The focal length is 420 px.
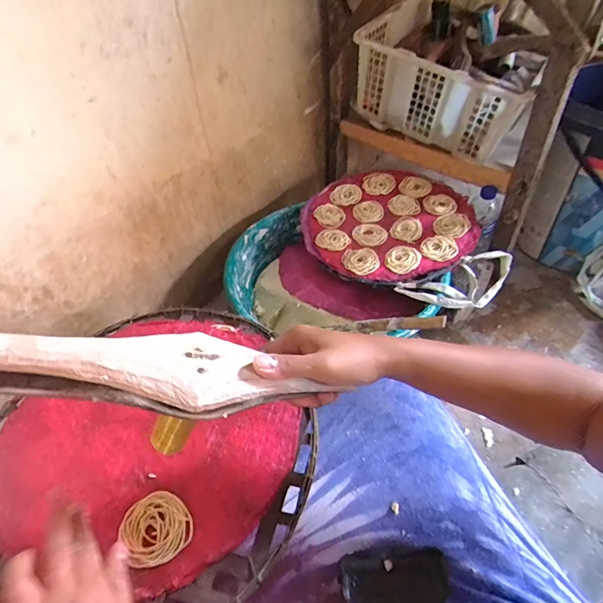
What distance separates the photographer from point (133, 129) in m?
0.716

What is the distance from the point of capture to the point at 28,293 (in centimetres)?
68.3

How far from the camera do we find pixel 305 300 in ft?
2.868

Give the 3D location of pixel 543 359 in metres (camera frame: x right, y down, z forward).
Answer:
(0.233, 0.055, 0.404)

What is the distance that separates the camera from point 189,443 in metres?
0.496

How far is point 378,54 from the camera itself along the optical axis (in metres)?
0.849

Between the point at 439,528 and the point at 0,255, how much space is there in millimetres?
705

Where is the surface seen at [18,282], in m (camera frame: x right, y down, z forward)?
(-0.446, -0.031, 0.663)

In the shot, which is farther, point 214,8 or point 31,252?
point 214,8

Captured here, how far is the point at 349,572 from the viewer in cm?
46.8

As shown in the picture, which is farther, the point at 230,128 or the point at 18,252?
the point at 230,128

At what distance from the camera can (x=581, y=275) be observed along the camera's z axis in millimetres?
967

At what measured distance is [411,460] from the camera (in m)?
0.521

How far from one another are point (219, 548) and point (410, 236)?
659mm

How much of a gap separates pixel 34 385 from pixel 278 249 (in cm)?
77.1

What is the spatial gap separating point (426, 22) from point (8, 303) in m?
1.106

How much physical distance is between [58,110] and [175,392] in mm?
523

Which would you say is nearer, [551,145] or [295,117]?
[551,145]

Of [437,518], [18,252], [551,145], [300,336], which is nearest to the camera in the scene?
[300,336]

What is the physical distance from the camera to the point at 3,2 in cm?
51.3

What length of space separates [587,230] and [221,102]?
81.3cm

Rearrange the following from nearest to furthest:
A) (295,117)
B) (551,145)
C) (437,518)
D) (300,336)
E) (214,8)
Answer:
(300,336) → (437,518) → (214,8) → (551,145) → (295,117)

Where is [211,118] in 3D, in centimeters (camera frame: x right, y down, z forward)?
(-17.6, -35.8, 82.2)
